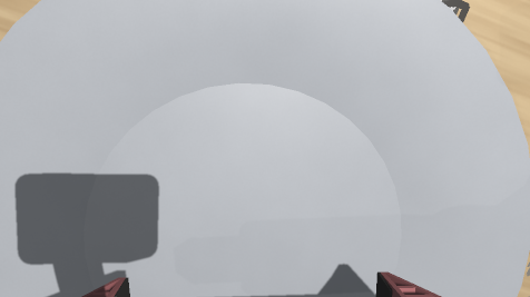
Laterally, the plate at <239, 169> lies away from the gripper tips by 0.5 centimetres to the left.
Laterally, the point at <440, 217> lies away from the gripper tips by 8.5 centimetres to the right.
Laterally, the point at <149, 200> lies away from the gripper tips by 4.5 centimetres to the left.
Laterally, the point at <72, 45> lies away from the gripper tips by 6.8 centimetres to the left.
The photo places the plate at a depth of 18.5 centimetres.
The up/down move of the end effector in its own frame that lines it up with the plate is 4.1 centimetres up.
